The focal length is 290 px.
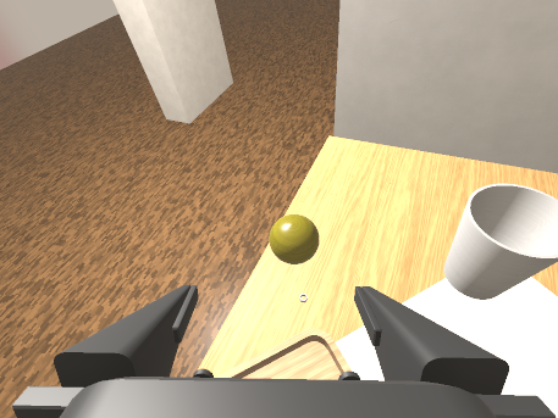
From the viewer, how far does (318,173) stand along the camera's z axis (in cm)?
51.0

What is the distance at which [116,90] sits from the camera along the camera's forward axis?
7.901 ft

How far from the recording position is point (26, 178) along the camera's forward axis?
5.626ft

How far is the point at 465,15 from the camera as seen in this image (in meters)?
0.415

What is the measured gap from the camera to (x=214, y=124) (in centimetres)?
187.7

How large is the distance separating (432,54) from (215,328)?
0.983 metres

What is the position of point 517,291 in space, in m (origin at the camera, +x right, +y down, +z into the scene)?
(0.273, 0.096, 0.343)

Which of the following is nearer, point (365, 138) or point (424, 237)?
point (424, 237)

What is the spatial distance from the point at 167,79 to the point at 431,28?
1635 millimetres

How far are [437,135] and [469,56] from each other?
0.145 metres

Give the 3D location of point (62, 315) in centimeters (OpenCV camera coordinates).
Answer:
(-85.4, 41.9, 109.6)

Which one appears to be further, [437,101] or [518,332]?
[437,101]

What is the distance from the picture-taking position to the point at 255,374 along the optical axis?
309mm

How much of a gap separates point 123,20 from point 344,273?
1.844 m

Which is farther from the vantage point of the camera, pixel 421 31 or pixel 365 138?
pixel 365 138

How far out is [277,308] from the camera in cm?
35.9

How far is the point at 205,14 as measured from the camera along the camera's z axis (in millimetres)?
1786
